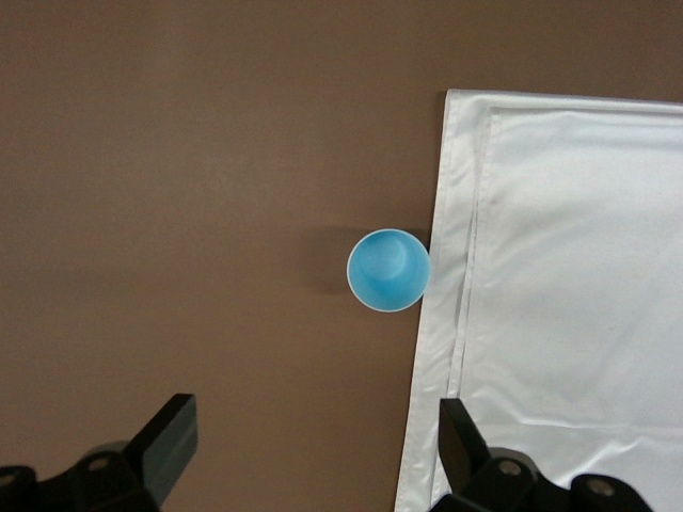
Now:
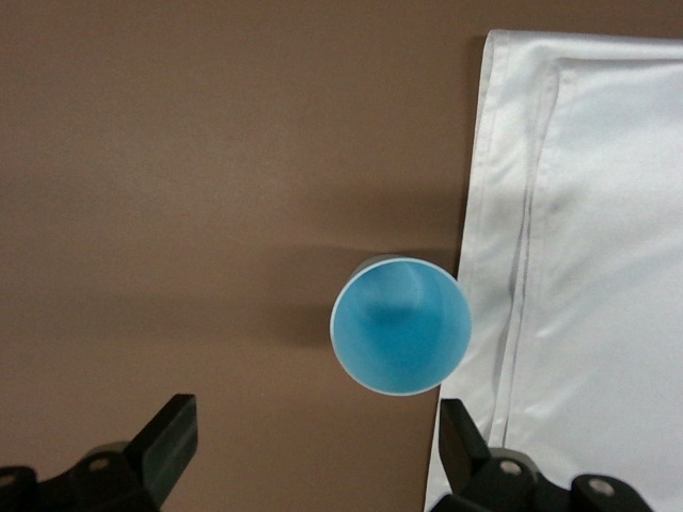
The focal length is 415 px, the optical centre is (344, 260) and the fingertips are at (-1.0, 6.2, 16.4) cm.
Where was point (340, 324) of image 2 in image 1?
[353, 273]
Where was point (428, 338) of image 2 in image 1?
[410, 287]
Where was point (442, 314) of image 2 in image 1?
[417, 268]
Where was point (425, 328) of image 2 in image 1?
[408, 280]
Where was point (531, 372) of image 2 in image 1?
[480, 312]
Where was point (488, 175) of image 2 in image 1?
[449, 180]
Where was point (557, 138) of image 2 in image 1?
[493, 156]
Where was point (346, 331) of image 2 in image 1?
[356, 278]
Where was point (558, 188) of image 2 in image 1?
[495, 189]
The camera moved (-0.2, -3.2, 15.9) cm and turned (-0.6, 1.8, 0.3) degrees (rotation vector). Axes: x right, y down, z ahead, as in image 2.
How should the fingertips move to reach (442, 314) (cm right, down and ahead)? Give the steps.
In image 1: (417, 268)
Lens distortion: small
With the camera's turn undone = (417, 268) rotated by (0.6, -1.8, -0.3) degrees = (404, 263)
Shift in y = 263 - 314 = -51 px
Pixels from centre = 263 - 260 = 3 px
Depth = (focal length * move down - pixels from centre * move ahead) / shift = (415 * (-3.2) - 3 * 15.9) / (-51) = (-1328 - 47.7) / (-51) = -1375.7 / (-51) = 27.0 cm
Right of the camera = (x - centre x) * depth / focal length = (442 - 344) * 27.0 / 415 = 6.4 cm
Down from the camera = (y - centre y) * depth / focal length = (314 - 260) * 27.0 / 415 = 3.5 cm
Offset = (right, down, depth) - fingertips = (6.4, 3.5, 27.0) - (-1.0, 6.2, 16.4) = (7.4, -2.7, 10.6) cm
Between the fingers? no
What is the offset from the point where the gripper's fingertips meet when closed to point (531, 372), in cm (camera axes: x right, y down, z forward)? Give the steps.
In image 1: (480, 312)
Lens distortion: small
With the camera's turn undone = (480, 312) rotated by (0.6, -1.8, -0.3) degrees = (466, 306)
Shift in y = 306 - 372 = -66 px
Pixels from centre = 306 - 260 = 46 px
Depth = (focal length * move down - pixels from centre * move ahead) / shift = (415 * (-3.2) - 46 * 15.9) / (-66) = (-1328 - 731.4) / (-66) = -2059.4 / (-66) = 31.2 cm
Right of the camera ≈ 14.2 cm
Down from the camera ≈ 8.5 cm
Offset = (right, down, depth) - fingertips = (14.2, 8.5, 31.2) - (-1.0, 6.2, 16.4) = (15.2, 2.3, 14.8) cm
Between the fingers? no
